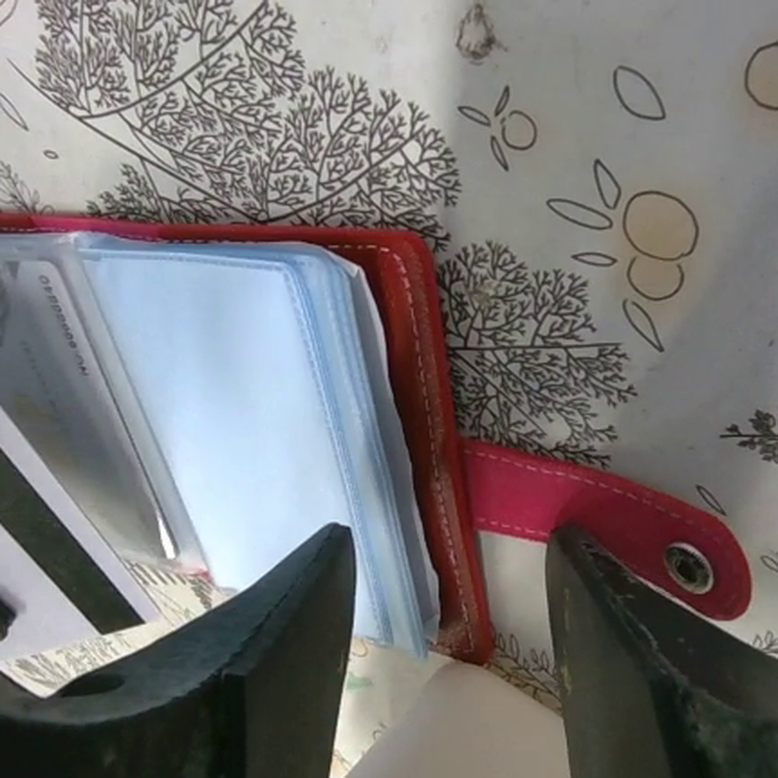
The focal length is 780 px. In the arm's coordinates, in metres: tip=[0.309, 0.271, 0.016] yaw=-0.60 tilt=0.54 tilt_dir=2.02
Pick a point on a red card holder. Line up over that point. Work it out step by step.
Red card holder: pixel (491, 488)
Spot straight below the gripper: (462, 520)
Offset right in the image ≈ 0.004 m
Offset up in the image ≈ 0.006 m
Image right, in the arm's axes = (cos(yaw), sin(yaw)) = (cos(-0.60), sin(-0.60)) = (0.825, -0.565)
Image up, in the arm's axes = (-sin(yaw), cos(yaw)) = (0.565, 0.825)
Move = offset right × image right + offset up × image up = 0.004 × (0.825, -0.565) + 0.006 × (0.565, 0.825) = (0.007, 0.003) m
Goal = tip + move = (0.309, 0.271) + (0.007, 0.003) = (0.316, 0.274) m
Distance to move = √(0.007² + 0.003²) = 0.008 m
Already lined up (within 0.02 m)? 0.008 < 0.02, so yes
